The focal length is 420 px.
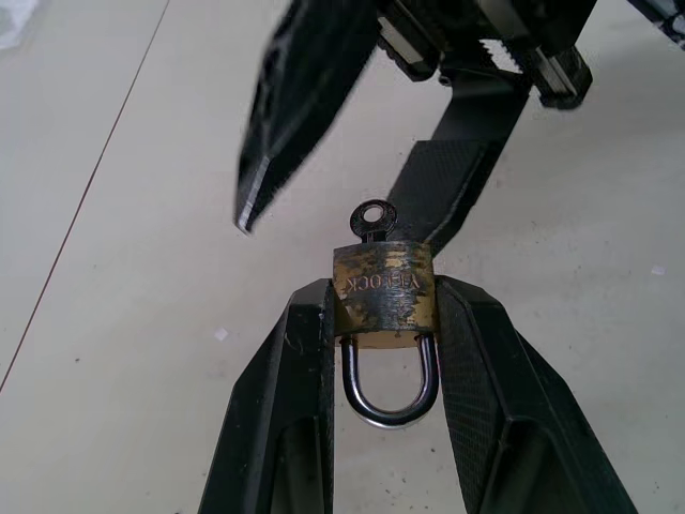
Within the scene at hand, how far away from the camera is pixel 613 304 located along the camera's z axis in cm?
17.0

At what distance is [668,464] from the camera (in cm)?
13.5

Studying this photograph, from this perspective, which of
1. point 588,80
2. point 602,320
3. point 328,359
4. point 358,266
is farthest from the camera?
point 602,320

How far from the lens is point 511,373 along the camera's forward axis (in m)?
0.064

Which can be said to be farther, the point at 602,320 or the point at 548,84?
the point at 602,320

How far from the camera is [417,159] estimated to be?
0.398 ft

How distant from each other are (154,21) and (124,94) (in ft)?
0.425

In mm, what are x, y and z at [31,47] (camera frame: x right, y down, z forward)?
(-302, -205, 404)

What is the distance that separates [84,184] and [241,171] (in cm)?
23.3

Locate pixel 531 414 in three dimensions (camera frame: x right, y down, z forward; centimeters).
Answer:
(2.7, 2.2, 5.9)

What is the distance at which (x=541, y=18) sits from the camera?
0.306ft

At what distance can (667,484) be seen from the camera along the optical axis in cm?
13.2

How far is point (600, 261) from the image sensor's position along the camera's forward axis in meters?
0.182

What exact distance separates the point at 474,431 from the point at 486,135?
0.266ft

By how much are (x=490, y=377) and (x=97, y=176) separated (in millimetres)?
284

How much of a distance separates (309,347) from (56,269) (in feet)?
0.713

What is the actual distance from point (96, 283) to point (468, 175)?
196 millimetres

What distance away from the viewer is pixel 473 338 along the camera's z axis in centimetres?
7.1

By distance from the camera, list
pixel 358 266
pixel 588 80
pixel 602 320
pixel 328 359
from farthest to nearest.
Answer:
pixel 602 320 > pixel 588 80 > pixel 358 266 > pixel 328 359

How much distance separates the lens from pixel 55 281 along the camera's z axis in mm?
222

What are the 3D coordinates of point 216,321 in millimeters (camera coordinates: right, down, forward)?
(-57, 28, 192)

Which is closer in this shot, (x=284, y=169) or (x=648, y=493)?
(x=284, y=169)

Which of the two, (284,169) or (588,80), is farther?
(588,80)
